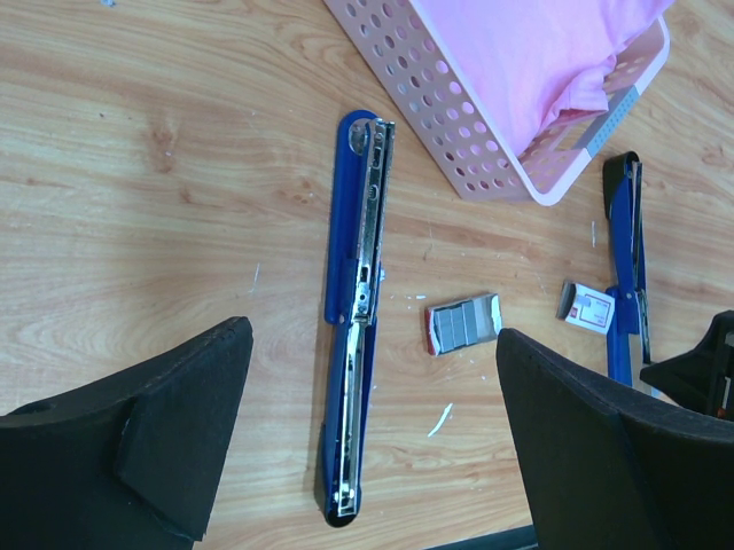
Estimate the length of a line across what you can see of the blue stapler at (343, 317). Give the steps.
Real size ~ 3.7 cm
Opposite edges: (325, 316), (376, 320)
Size in pixels = sqrt((376 - 325)**2 + (320 - 316)**2) = 51 px
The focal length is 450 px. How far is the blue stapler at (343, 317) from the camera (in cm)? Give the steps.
Depth = focal length * real size / size in pixels = 450 * 3.7 / 51 = 32.6 cm
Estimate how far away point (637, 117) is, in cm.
48.2
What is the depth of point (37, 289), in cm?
23.9
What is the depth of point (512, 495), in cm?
42.1
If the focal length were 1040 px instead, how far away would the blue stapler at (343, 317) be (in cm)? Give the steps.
Depth = focal length * real size / size in pixels = 1040 * 3.7 / 51 = 75.5 cm
